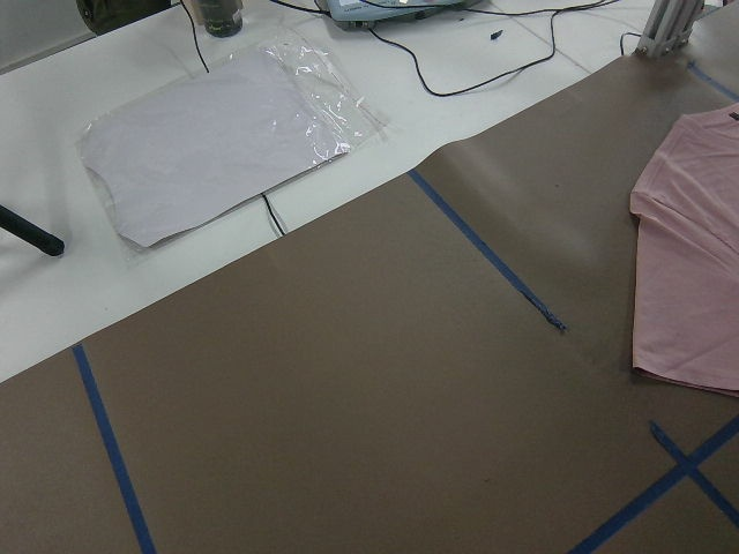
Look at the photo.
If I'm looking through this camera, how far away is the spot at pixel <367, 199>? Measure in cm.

61.0 centimetres

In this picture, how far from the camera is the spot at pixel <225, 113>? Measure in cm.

84.9 centimetres

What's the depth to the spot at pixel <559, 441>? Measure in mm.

456 millimetres

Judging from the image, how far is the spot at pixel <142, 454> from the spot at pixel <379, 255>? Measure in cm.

29.2 centimetres

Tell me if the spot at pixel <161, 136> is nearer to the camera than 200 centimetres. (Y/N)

Y

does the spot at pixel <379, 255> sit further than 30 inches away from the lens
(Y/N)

N

